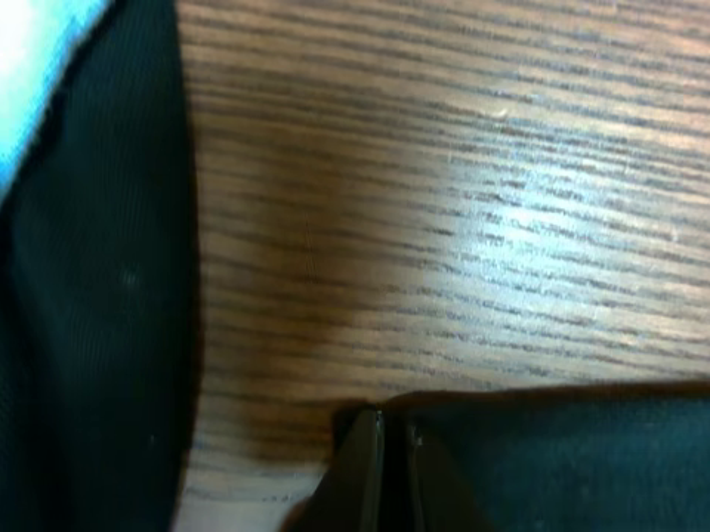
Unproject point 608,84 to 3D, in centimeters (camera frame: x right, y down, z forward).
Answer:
(5.1, -3.7, 9.2)

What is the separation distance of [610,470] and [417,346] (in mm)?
49

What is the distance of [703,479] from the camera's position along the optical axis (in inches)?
3.69

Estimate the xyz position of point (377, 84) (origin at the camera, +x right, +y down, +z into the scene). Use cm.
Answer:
(0.5, -3.6, 9.6)

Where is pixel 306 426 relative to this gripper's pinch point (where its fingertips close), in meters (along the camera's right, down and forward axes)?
(-0.018, 0.000, 0.008)

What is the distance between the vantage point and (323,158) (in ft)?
0.321

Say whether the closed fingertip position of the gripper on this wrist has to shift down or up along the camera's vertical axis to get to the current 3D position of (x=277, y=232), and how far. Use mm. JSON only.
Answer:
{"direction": "up", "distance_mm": 41}

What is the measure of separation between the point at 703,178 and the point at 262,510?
0.116m

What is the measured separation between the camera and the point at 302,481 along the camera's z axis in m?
0.104

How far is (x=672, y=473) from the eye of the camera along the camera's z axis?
94mm

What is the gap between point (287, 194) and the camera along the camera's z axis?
3.89 inches

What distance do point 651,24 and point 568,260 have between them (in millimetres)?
50

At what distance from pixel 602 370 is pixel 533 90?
60 mm

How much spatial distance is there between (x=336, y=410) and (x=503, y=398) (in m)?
0.035

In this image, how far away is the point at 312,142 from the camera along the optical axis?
98 mm

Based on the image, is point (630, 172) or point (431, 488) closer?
point (431, 488)

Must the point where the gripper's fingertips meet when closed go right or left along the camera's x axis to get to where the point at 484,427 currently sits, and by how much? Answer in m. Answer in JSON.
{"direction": "right", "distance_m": 0.019}

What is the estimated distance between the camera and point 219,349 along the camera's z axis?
0.103 meters

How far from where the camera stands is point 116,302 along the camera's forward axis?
0.308ft

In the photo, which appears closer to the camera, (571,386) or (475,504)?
(475,504)

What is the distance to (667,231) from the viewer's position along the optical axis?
0.306 feet

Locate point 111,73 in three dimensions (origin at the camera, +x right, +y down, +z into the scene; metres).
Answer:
(-0.043, -0.034, 0.090)

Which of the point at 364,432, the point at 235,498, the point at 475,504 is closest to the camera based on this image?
the point at 475,504

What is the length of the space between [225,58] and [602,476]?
0.380ft

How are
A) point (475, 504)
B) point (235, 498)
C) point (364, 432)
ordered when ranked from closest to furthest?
1. point (475, 504)
2. point (364, 432)
3. point (235, 498)

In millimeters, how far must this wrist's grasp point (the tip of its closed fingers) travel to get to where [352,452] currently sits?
22
